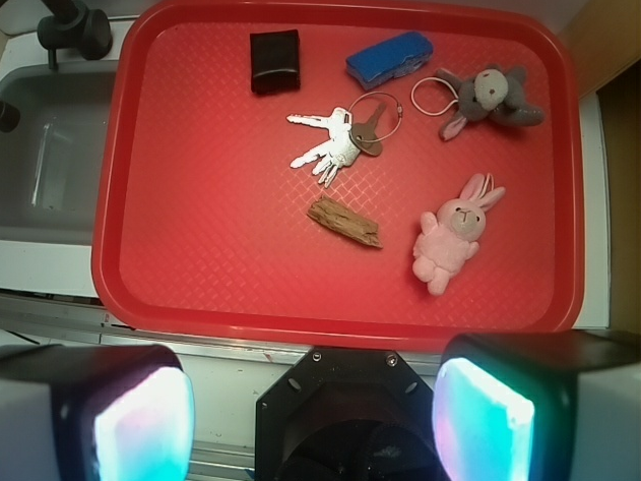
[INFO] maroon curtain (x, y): maroon curtain not found
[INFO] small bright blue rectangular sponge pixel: (389, 56)
